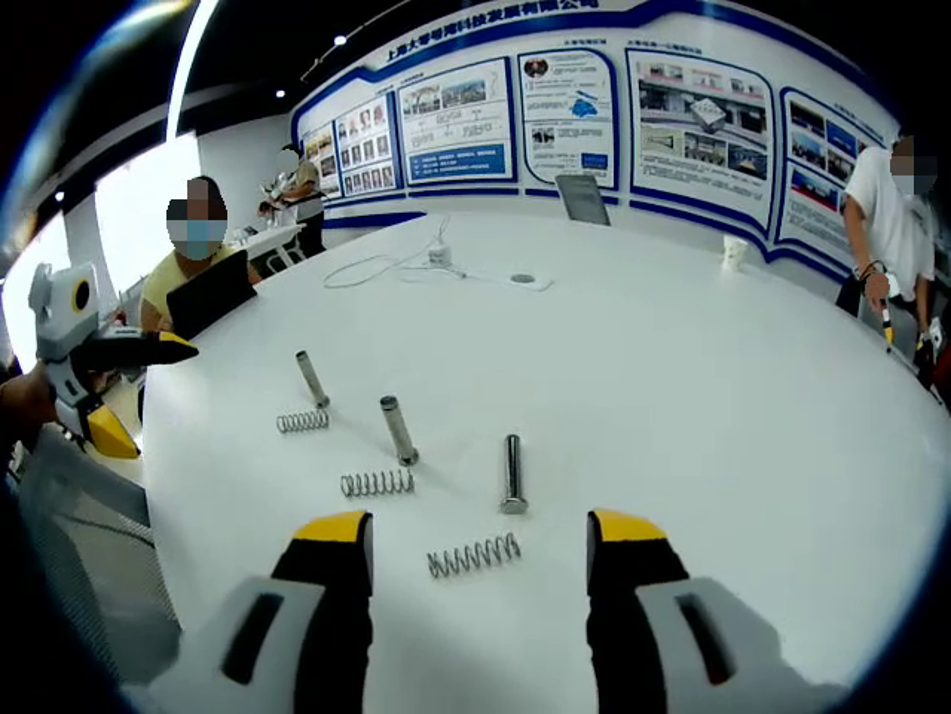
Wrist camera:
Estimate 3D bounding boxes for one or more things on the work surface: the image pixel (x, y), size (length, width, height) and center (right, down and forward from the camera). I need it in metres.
metal pin: [513, 502]; [0.056, 0.014, 0.016]; [0.025, 0.077, 0.196] m
metal pin: [407, 454]; [0.015, 0.009, 0.057]; [-0.050, 0.053, 0.203] m

